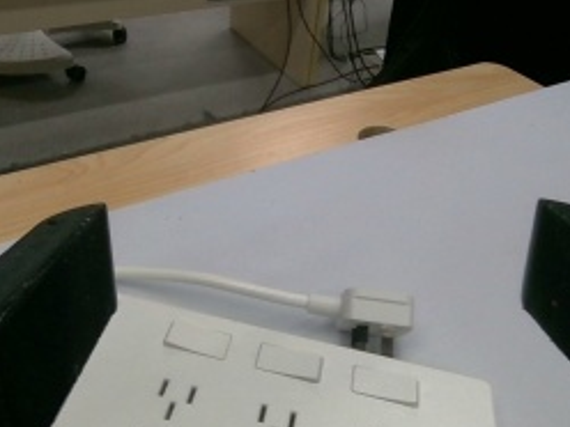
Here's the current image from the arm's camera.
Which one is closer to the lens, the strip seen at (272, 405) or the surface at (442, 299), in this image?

strip seen at (272, 405)

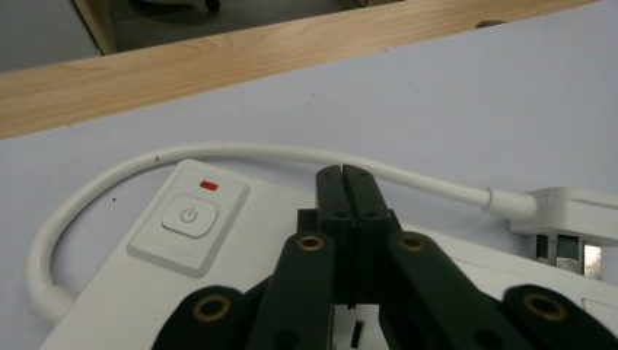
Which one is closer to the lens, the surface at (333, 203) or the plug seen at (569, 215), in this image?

surface at (333, 203)

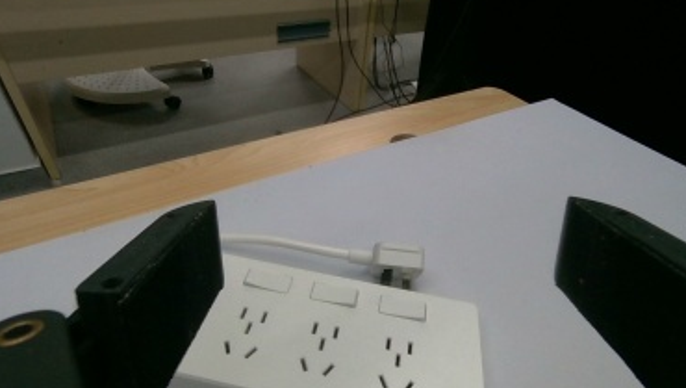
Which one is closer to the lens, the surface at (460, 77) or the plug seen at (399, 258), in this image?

plug seen at (399, 258)

